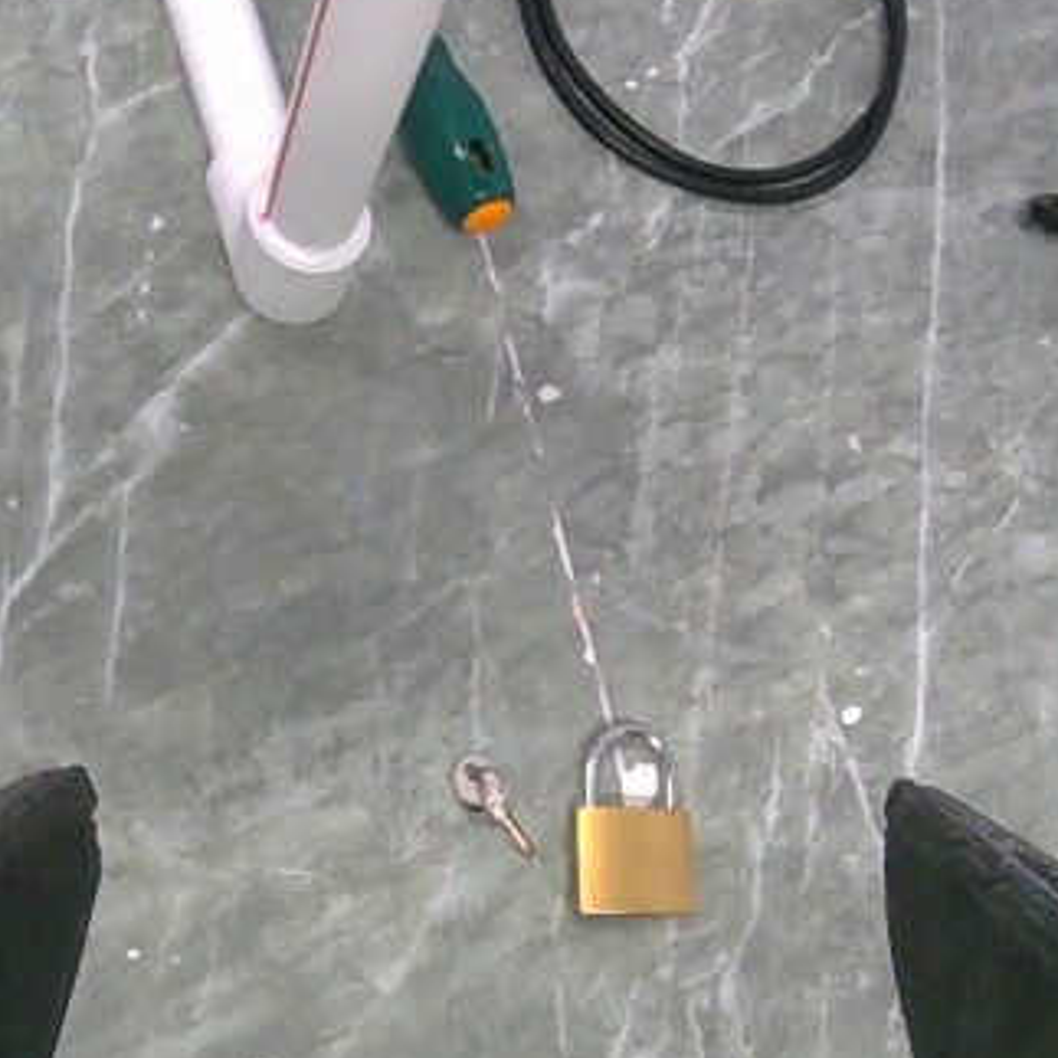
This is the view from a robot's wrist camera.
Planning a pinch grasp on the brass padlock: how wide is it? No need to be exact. 0.03 meters
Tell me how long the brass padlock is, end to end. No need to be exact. 0.06 meters
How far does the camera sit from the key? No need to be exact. 0.41 meters
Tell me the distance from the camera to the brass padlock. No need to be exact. 0.41 meters
